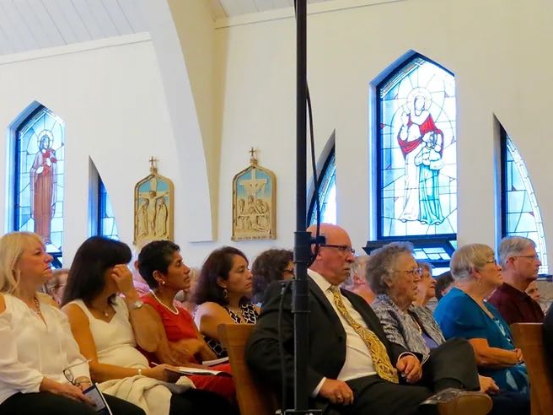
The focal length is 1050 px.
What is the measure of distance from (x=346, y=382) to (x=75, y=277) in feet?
4.98

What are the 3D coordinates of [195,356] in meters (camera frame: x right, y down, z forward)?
(-0.45, 0.82, 5.75)

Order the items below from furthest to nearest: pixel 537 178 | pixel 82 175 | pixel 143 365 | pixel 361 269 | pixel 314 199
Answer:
pixel 82 175, pixel 537 178, pixel 361 269, pixel 143 365, pixel 314 199

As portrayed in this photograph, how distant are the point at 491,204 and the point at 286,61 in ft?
10.6

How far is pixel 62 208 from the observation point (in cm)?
1513

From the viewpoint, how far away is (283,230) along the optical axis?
13.3 metres

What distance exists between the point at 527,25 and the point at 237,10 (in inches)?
152

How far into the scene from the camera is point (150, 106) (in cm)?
1423

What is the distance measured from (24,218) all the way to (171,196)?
9.44ft

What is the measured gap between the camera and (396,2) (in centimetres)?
1280

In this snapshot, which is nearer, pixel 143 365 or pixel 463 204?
pixel 143 365

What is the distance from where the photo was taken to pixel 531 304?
7000mm

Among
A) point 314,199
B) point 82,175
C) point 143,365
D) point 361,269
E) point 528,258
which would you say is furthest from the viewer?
point 82,175

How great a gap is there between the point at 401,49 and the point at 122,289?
8.08 m

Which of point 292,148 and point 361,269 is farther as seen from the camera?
point 292,148

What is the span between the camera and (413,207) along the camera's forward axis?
13.0 m

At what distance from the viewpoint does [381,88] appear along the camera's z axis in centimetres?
1317

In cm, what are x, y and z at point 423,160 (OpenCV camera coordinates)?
(180, -57, 1291)

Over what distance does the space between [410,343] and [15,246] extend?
2093 millimetres

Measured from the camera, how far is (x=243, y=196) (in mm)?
13563

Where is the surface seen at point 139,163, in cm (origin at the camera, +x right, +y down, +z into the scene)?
(-188, -61, 1436)

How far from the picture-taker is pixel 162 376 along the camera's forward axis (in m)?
5.21

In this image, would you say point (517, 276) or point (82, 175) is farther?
point (82, 175)
